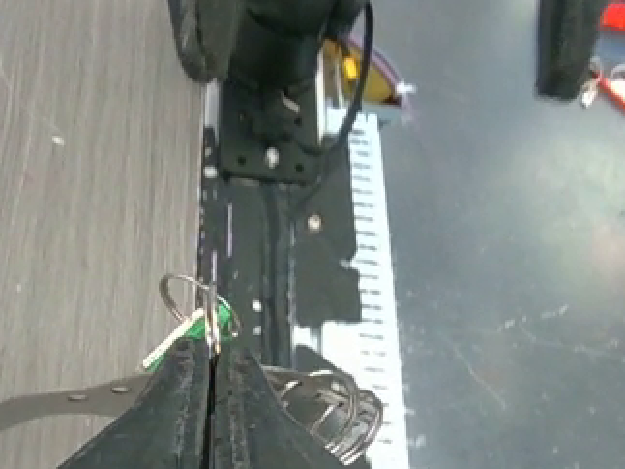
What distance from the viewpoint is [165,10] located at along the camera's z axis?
2.075 feet

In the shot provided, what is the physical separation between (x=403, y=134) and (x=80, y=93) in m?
0.236

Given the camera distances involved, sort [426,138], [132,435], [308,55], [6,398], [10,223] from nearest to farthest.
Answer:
1. [132,435]
2. [6,398]
3. [10,223]
4. [308,55]
5. [426,138]

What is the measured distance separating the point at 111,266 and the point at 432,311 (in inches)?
8.23

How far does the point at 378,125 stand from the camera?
628 millimetres

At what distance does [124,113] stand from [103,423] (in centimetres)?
22.2

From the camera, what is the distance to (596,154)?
67.2 cm

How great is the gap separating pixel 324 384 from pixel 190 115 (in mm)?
214

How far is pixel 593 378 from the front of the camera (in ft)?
1.843

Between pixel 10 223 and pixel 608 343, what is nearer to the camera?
pixel 10 223

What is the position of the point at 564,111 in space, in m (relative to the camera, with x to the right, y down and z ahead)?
(0.196, -0.097, 0.687)

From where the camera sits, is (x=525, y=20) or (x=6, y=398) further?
(x=525, y=20)

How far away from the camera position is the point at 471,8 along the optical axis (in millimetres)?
725

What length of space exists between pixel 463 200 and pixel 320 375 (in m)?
0.183

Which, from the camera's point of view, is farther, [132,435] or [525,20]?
[525,20]

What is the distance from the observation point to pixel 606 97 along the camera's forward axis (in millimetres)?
708

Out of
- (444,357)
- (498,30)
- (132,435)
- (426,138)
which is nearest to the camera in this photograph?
(132,435)

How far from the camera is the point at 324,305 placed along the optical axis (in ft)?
1.756

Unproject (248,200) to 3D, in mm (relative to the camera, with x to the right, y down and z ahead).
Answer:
(-44, -23, 561)

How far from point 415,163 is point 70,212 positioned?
250 mm

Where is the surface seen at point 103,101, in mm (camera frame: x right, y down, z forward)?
(-146, -92, 572)

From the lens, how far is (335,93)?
63.3cm

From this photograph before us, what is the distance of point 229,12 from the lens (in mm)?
141
